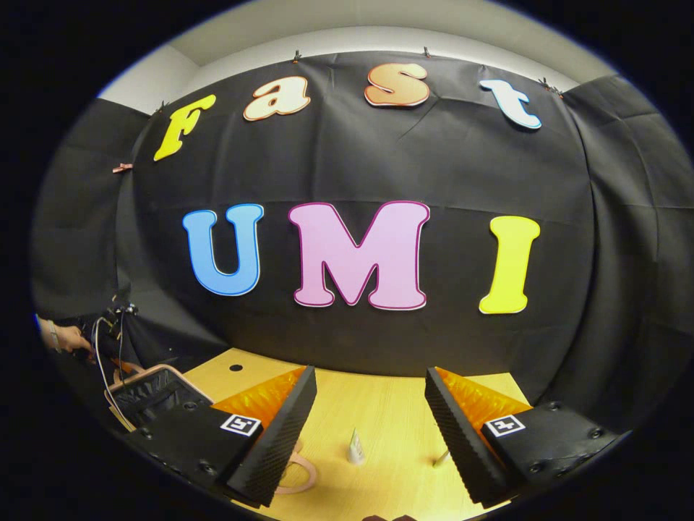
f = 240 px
Along the viewing direction, how far away is the spot at (x=274, y=157)? Use inches. Digits only. 23.6
Depth of the spot at (x=286, y=108) from the viewer? Use inches. Digits only. 22.5
depth of the spot at (x=363, y=323)
Use inches. Digits only. 24.9
Report the depth value at the spot at (x=443, y=312). Use inches. Digits only. 22.7
Can you tell how far the spot at (x=246, y=119) is from the camera? Use inches. Digits only. 23.6
what is distance of the spot at (x=505, y=300) to the camera
Use inches. Digits only. 21.0
